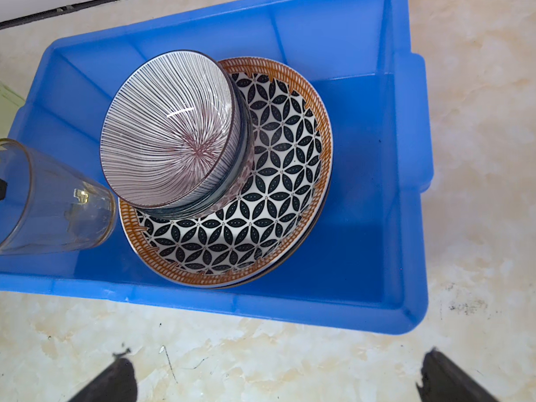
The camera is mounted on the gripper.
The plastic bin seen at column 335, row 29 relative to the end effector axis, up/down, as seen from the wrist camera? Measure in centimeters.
9.7 centimetres up
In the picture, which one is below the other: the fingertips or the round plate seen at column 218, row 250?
The fingertips
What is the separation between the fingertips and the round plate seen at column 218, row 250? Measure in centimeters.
Around 17.3 centimetres
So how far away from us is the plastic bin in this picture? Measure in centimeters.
Around 26.3 centimetres
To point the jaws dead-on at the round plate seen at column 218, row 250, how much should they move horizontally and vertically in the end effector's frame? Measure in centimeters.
5.0 centimetres left, 6.5 centimetres down
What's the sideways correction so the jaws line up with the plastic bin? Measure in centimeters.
5.5 centimetres right
